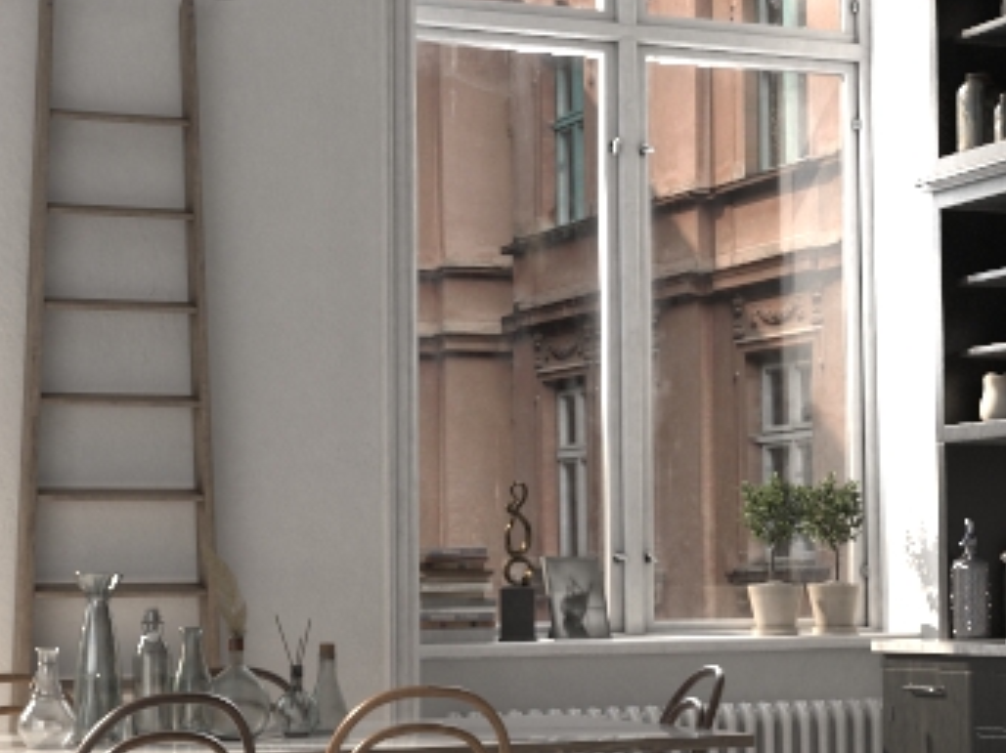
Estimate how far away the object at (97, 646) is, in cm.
600.7
